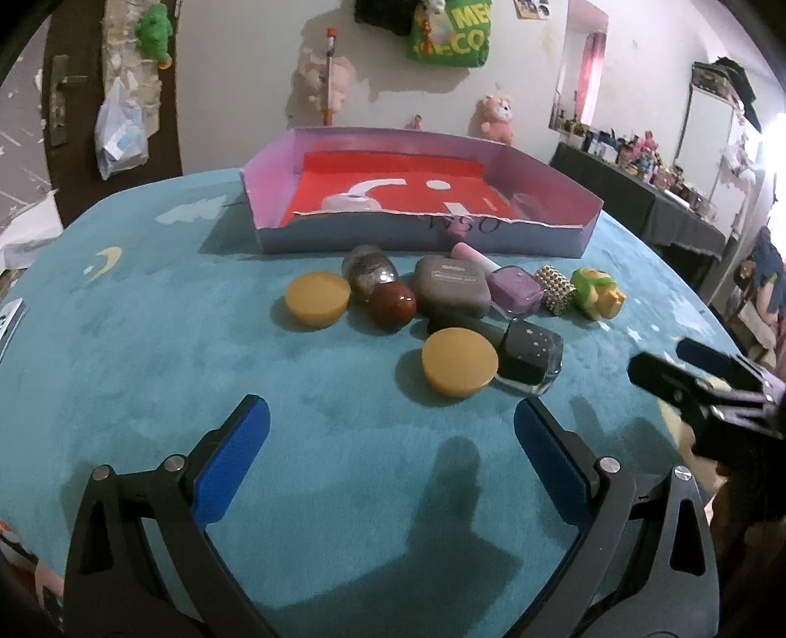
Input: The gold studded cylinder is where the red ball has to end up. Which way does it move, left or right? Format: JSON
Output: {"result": "right"}
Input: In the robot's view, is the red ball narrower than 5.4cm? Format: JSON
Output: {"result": true}
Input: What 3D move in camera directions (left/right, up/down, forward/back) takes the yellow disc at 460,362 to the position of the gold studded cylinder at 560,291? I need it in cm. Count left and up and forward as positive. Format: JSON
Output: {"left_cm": -8.8, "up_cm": 3.9, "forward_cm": 5.1}
